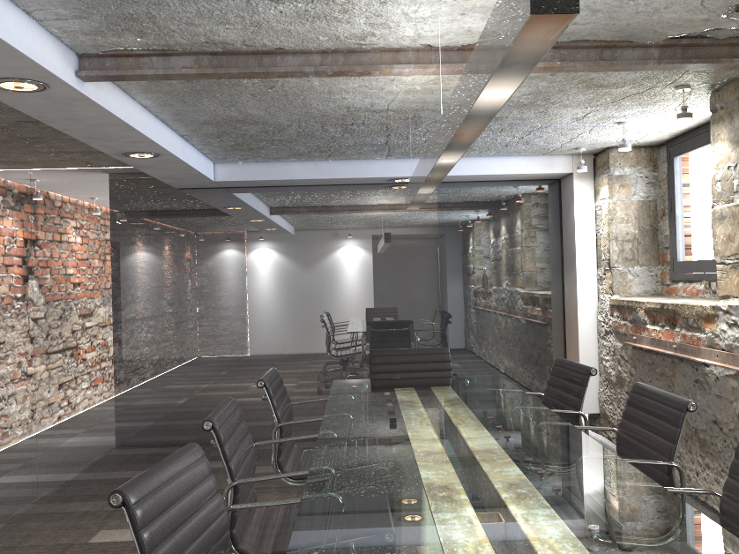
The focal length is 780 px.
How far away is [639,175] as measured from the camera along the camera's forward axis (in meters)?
5.53

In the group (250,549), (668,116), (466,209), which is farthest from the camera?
(466,209)

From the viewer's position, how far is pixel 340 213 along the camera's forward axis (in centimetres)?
625

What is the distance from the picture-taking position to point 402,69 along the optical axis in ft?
9.92

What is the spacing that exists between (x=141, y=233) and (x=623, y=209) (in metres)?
3.68

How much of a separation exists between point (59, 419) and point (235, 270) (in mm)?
1761

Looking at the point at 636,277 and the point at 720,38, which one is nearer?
the point at 720,38

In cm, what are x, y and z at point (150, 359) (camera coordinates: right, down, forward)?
(-173, 65, 622)

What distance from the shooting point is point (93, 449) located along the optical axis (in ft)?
18.7

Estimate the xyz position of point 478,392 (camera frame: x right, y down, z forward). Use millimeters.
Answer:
(510, 538, 3653)

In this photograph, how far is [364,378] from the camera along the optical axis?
6.24 m

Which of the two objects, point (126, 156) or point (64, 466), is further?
point (64, 466)

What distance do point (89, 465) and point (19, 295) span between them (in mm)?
1591

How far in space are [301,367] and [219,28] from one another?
382 cm

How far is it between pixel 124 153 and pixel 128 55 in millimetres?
1544

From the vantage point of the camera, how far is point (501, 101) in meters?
1.69

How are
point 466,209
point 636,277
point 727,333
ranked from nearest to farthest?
point 727,333
point 636,277
point 466,209

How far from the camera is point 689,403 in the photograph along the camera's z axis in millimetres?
2460

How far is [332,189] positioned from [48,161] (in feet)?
6.99

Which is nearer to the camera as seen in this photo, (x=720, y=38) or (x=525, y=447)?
(x=525, y=447)

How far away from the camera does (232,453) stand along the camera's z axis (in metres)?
2.48

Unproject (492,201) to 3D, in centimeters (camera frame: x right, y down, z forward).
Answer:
(99, -60, 623)

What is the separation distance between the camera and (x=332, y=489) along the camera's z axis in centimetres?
204
